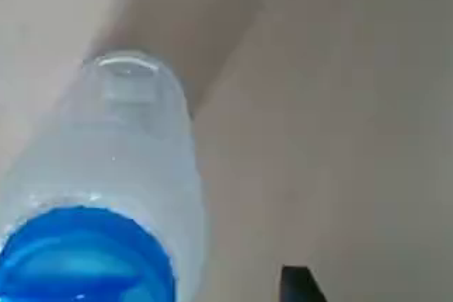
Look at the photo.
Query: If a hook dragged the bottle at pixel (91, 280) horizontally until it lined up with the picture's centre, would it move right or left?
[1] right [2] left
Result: 1
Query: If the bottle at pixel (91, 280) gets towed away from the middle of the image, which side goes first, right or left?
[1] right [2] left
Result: 2
